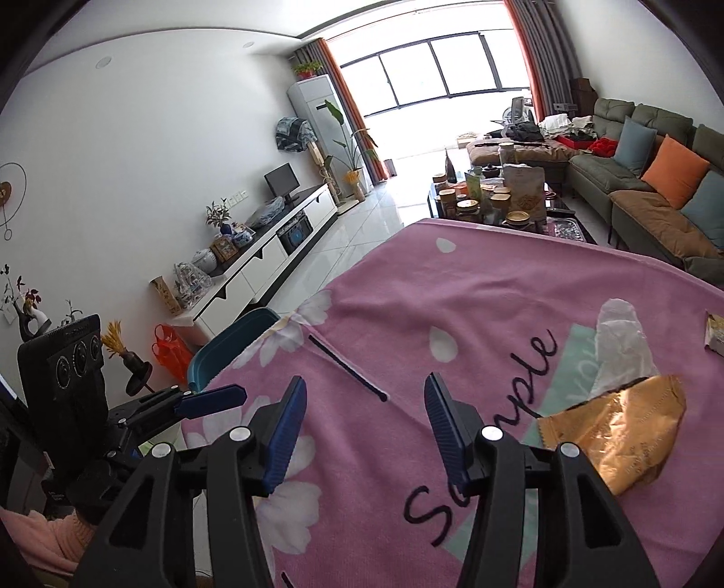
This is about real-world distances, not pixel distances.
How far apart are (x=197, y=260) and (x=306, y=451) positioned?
1.925 m

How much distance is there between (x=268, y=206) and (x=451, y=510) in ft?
8.339

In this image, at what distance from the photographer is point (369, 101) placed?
3.746 m

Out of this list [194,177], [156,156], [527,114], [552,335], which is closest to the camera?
[552,335]

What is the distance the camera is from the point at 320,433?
7.87 inches

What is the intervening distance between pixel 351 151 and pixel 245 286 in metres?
2.237

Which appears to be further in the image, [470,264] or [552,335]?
[470,264]

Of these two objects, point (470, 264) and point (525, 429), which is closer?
point (525, 429)

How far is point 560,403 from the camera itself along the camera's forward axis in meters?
0.150

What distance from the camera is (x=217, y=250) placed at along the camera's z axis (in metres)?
1.780

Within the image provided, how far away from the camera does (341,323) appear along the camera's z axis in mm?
292

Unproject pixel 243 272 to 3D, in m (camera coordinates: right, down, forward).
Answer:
(-0.835, -0.280, 1.761)

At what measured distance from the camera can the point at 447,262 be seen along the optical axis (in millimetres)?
313

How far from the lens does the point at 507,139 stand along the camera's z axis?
2080mm

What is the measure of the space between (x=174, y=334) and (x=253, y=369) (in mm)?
1593

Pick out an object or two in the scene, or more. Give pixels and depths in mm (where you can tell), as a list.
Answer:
- orange bag (169,348): 1306 mm
- white TV cabinet (271,244): 2001 mm
- gold wrapper (620,434)
- dark coffee table (492,216): 909 mm
- small packet (714,334)

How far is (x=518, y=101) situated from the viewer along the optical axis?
6.863 feet

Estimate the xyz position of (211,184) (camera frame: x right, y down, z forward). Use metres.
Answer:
(-1.248, -1.047, 1.837)
